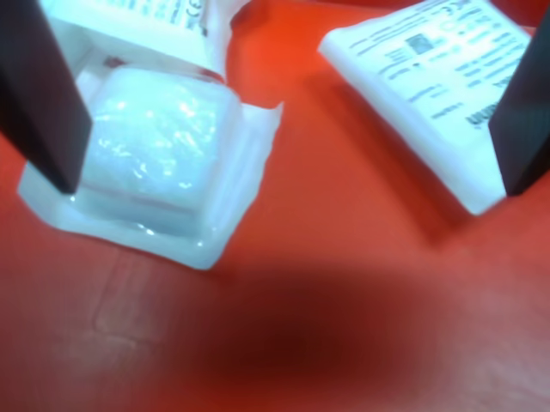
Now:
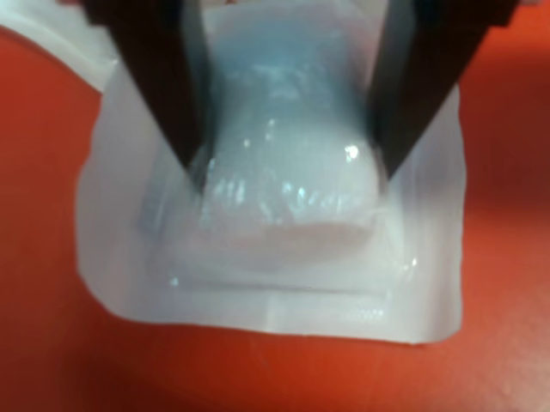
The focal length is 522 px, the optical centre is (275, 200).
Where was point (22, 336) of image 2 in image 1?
out of view
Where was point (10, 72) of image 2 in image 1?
out of view
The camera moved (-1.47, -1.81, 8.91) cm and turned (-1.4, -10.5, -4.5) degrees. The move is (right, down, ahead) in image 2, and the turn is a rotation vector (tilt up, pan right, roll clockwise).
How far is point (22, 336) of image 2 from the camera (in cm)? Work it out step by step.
Same point in image 1: out of view, so can't triangulate
Depth by eye ≈ 10.7 cm
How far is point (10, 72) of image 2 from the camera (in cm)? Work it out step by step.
Same point in image 1: out of view, so can't triangulate
Depth by eye ≈ 14.3 cm
